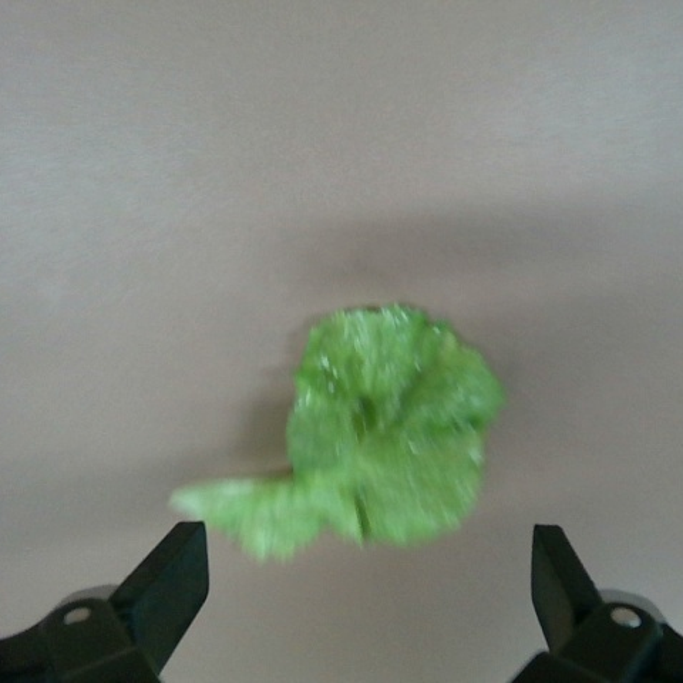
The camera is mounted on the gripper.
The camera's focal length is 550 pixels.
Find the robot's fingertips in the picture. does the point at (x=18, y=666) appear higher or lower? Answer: The point at (x=18, y=666) is lower in the picture.
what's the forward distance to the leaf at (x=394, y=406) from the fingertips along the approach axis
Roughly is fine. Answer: The leaf at (x=394, y=406): 0.11 meters.
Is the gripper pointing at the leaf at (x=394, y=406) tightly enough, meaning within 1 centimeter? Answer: No
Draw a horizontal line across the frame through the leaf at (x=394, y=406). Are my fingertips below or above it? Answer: In the frame, the fingertips are below the leaf at (x=394, y=406).
